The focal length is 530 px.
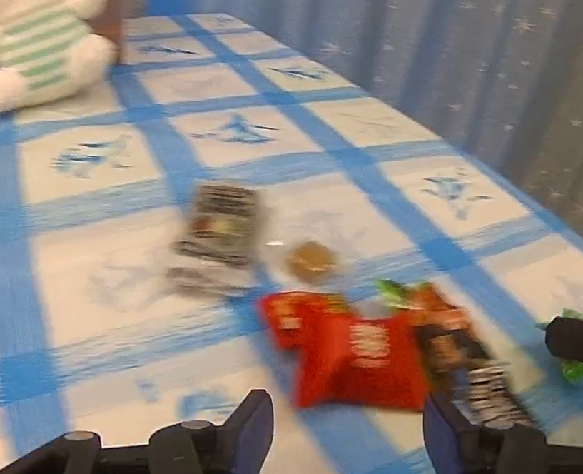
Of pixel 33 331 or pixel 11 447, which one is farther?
pixel 33 331

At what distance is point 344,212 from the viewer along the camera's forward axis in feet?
1.08

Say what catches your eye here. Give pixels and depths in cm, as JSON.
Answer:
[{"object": "red packet", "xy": [360, 353], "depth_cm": 20.5}, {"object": "white toy rabbit", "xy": [31, 0], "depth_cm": 35.3}, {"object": "dark sachet", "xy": [220, 235], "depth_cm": 26.8}, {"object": "dark wrapped bar", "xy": [470, 371], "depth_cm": 21.5}]

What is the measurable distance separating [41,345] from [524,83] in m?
0.94

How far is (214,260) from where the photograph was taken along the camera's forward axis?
254 millimetres

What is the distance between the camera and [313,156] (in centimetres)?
38.0

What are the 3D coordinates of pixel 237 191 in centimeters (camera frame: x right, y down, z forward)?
(-3.1, -2.6, 30.2)

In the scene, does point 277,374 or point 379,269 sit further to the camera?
point 379,269

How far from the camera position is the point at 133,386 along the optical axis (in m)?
0.21

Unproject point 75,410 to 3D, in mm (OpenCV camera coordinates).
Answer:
(-89, 69, 196)

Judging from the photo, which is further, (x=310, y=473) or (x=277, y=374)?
(x=277, y=374)

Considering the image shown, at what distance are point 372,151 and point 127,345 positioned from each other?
0.807ft

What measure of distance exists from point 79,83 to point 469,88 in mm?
714

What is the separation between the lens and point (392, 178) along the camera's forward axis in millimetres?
374

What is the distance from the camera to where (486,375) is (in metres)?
0.21

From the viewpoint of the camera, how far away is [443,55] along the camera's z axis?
0.84 meters

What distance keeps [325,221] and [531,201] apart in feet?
0.57

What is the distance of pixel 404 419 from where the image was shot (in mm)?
213
